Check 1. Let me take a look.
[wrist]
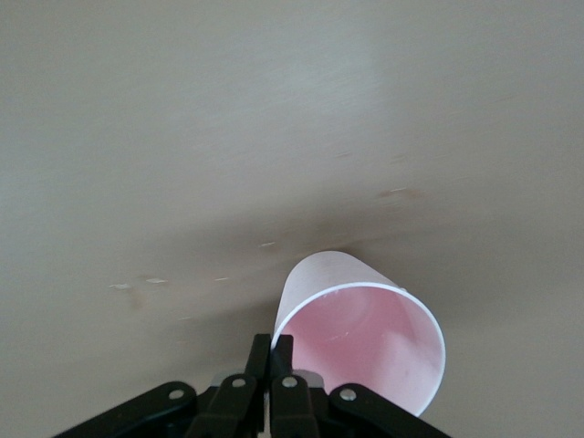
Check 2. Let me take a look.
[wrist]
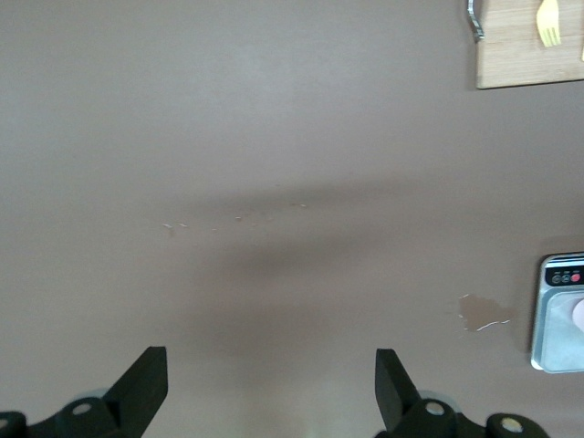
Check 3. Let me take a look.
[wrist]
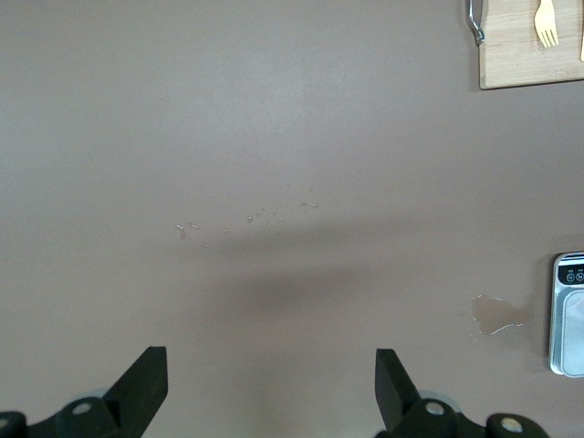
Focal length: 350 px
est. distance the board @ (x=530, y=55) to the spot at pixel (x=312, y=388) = 59.6 cm
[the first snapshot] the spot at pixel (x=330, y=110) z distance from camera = 22.2 cm
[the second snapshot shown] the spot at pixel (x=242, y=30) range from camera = 45.7 cm
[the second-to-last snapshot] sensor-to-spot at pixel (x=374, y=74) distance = 47.4 cm
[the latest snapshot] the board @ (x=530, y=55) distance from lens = 48.0 cm
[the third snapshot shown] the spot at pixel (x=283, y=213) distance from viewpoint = 53.1 cm
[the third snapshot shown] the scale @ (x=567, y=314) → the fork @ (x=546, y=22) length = 41.8 cm
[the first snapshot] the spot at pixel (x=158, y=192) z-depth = 23.3 cm
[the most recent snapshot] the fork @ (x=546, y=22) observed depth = 46.9 cm
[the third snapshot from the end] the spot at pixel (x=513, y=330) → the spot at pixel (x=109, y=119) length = 31.0 cm
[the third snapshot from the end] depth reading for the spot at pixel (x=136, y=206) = 23.5 cm
